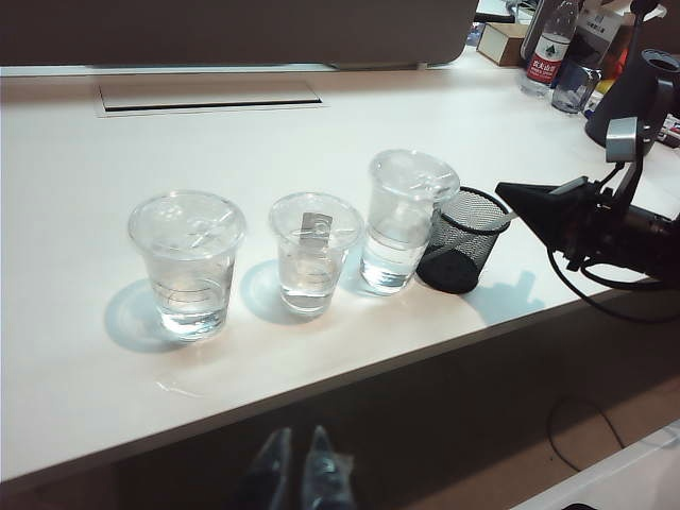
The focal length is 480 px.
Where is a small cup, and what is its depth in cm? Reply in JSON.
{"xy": [187, 233], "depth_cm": 41.2}
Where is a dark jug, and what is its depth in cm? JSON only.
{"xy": [645, 92], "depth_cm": 90.3}
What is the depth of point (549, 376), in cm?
147.1
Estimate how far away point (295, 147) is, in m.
0.79
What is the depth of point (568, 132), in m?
1.03
